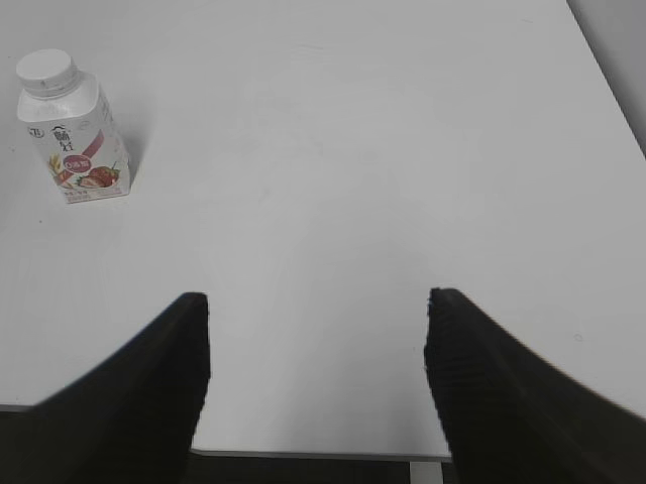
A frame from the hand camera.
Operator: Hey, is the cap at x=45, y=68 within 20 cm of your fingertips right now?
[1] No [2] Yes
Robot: [1]
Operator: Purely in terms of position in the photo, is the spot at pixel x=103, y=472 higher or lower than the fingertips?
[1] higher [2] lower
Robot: [2]
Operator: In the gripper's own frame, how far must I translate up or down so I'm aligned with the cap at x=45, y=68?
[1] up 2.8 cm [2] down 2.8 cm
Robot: [1]
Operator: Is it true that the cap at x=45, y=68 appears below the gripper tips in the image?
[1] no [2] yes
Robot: [1]
